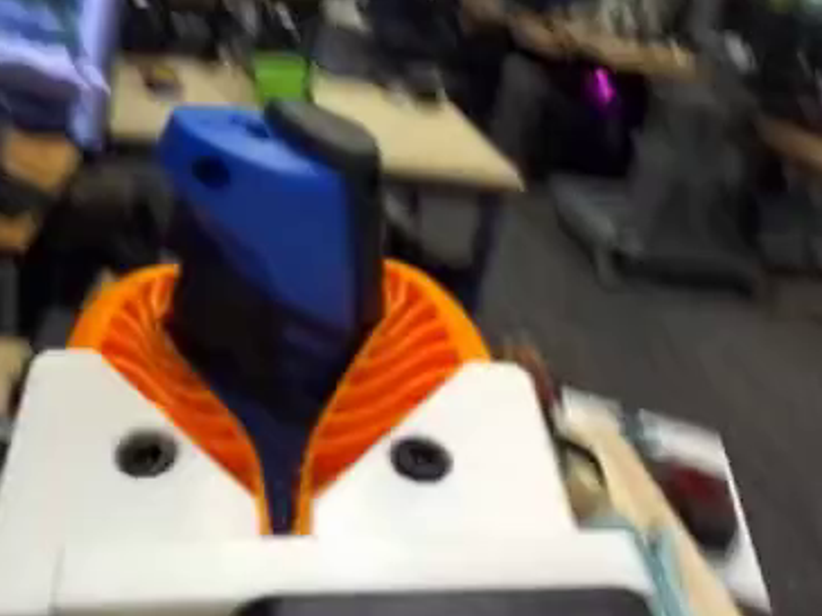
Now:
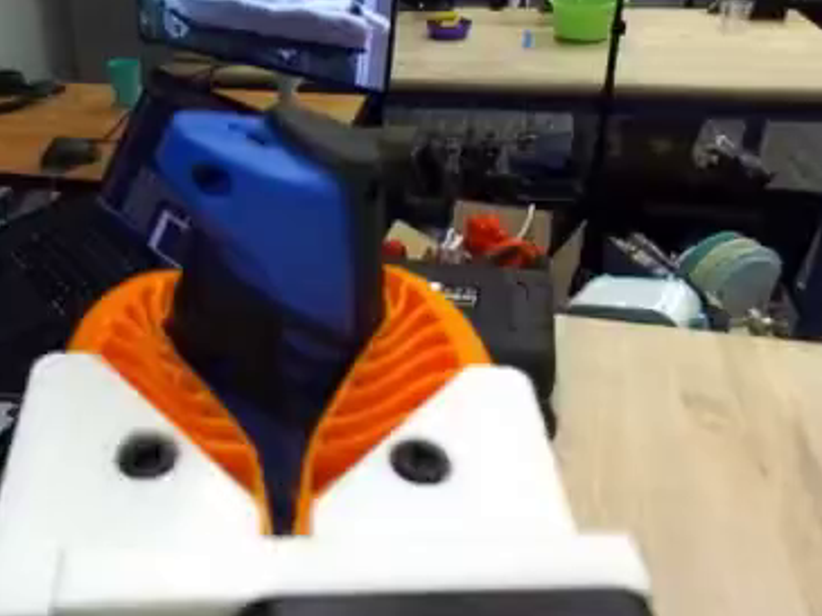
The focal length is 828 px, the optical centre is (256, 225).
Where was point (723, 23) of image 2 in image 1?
[393, 99]
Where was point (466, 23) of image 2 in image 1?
[177, 77]
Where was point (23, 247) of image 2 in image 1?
out of view
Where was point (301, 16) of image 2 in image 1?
[23, 66]
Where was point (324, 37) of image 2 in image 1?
[44, 87]
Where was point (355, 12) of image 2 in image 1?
[75, 66]
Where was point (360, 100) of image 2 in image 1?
[73, 153]
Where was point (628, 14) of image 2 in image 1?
[317, 83]
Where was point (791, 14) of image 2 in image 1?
[444, 97]
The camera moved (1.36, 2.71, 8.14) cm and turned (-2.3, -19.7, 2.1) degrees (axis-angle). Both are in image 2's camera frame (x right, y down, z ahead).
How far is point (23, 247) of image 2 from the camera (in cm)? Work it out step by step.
In image 1: out of view, so can't triangulate
Depth by eye ≈ 108.8 cm
